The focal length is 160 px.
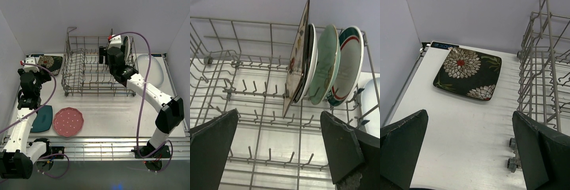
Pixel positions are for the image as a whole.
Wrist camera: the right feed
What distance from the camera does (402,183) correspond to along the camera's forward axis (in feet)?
0.329

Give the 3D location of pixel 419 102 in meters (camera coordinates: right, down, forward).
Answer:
(-0.169, 0.024, 0.475)

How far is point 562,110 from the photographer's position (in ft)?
1.537

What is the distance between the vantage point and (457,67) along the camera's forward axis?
543 mm

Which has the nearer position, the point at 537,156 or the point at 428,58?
the point at 537,156

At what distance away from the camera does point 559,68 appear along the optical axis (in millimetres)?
560

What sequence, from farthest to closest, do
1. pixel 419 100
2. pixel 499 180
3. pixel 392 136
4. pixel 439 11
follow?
pixel 439 11, pixel 419 100, pixel 499 180, pixel 392 136

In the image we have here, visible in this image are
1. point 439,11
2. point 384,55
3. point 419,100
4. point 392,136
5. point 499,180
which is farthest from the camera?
point 439,11

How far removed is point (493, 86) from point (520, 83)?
0.282ft

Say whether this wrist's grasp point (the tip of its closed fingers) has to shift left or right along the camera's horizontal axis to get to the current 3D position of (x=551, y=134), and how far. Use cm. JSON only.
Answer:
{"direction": "right", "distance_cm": 4.8}

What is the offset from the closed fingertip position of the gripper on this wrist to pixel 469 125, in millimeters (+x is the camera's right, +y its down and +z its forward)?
(-10, 69, 292)

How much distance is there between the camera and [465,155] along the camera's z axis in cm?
39.8

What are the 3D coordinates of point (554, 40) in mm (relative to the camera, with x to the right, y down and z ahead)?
(276, -190, 536)

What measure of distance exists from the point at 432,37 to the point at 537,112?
0.473m

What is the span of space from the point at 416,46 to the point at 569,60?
58.4 cm

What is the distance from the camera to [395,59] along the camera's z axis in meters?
0.485

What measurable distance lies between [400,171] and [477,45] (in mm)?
569

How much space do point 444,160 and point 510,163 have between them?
0.539 feet

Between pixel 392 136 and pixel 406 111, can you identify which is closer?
pixel 392 136

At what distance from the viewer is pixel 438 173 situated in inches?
14.66

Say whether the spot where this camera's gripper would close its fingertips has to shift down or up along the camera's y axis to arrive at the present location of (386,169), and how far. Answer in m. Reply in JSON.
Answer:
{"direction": "down", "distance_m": 0.022}

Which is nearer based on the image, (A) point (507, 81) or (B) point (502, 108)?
(B) point (502, 108)

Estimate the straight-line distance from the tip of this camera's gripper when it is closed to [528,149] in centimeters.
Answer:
6.4

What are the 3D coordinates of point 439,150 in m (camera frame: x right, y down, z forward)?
(-0.093, 0.145, 0.401)

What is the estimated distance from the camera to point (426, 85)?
0.511 m

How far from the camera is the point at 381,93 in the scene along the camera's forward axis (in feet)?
1.452

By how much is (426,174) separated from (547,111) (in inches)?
14.56
